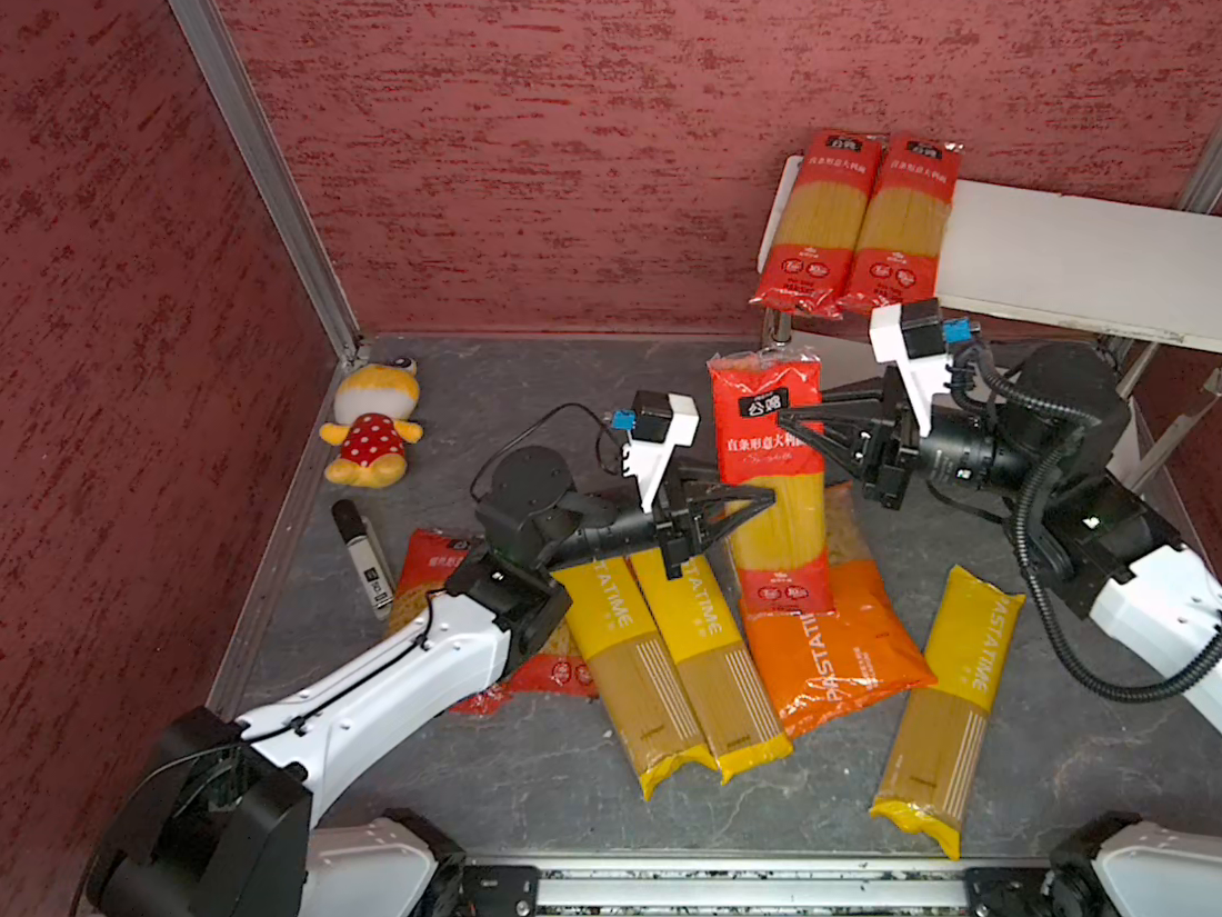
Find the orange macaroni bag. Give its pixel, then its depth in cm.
(858, 650), 88.3 cm
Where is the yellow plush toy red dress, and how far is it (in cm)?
(373, 428), 104.4 cm
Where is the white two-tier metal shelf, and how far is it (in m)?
(1117, 275), 1.327 m
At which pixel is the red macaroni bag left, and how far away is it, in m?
(558, 668), 0.870 m
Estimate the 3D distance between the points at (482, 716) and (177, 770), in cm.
44.4
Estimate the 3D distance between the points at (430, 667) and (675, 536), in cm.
20.0
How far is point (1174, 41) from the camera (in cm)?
91.1
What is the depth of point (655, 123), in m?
0.98
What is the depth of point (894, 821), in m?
0.80
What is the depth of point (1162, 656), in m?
0.50
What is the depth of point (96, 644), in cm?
75.1
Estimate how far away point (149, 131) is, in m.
0.82
